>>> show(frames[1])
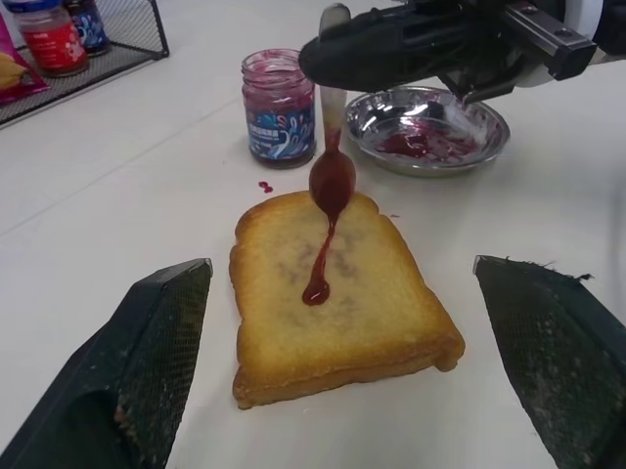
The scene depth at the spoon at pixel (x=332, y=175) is 21.3 centimeters.
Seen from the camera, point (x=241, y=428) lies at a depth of 18.1 centimeters.
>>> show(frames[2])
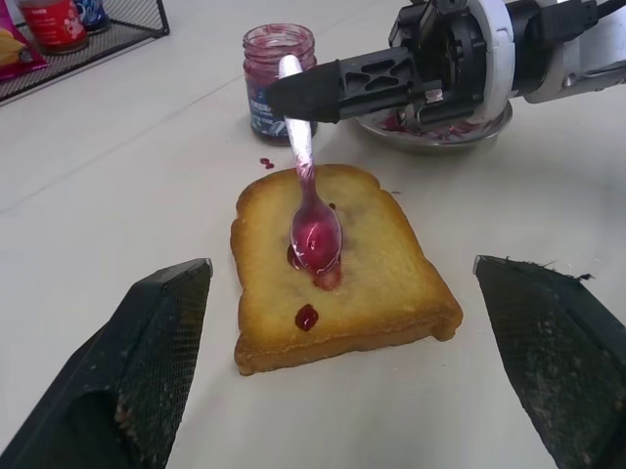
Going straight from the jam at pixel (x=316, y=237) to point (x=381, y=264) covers 3.9 centimeters.
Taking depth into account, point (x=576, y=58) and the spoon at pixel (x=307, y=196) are 14.5 centimeters apart.
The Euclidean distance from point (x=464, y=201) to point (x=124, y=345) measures 25.7 centimeters.
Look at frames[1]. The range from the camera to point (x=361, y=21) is 15.7 centimeters.
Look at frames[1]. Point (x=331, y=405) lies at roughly 18.7 centimeters from the camera.
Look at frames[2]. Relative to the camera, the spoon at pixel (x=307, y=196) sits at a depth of 20.1 centimeters.
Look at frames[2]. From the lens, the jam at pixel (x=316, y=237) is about 20.2 centimeters away.
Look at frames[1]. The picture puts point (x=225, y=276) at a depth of 24.6 centimeters.
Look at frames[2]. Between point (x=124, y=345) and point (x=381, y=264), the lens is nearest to point (x=124, y=345).
